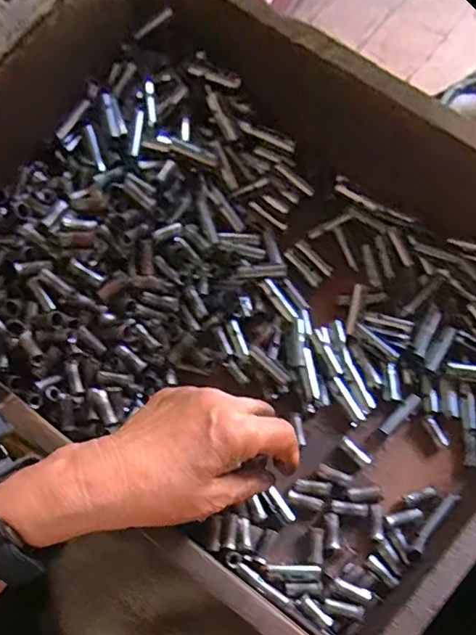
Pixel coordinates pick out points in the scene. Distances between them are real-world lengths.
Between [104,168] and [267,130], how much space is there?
13.4cm

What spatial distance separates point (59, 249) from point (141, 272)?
0.059m

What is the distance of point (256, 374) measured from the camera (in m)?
0.399

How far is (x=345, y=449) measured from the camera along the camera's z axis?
0.367m

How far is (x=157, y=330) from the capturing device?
0.400 m

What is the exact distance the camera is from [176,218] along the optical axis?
17.25 inches

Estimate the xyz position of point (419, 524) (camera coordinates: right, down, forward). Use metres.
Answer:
(0.129, 0.147, 0.348)

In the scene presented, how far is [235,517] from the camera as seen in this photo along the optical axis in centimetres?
34.7

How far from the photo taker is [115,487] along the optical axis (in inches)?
10.03

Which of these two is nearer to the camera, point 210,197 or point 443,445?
point 443,445

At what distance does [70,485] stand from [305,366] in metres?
0.195

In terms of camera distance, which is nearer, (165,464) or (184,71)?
(165,464)

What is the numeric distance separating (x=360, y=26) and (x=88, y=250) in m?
0.995

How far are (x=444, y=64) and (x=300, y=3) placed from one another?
0.997 feet

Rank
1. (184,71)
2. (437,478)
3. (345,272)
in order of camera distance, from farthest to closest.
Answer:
(184,71) → (345,272) → (437,478)

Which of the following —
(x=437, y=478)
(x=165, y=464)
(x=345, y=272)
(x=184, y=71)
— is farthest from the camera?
(x=184, y=71)

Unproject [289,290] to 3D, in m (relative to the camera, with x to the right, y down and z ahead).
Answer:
(0.039, -0.013, 0.426)

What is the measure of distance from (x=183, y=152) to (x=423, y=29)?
917mm

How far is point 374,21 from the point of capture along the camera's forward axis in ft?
3.976

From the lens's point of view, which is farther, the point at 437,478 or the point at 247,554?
the point at 437,478

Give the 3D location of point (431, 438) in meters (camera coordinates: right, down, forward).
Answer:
(0.141, 0.092, 0.378)

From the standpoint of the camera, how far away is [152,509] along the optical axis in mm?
260

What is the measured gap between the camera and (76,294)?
38.9 centimetres
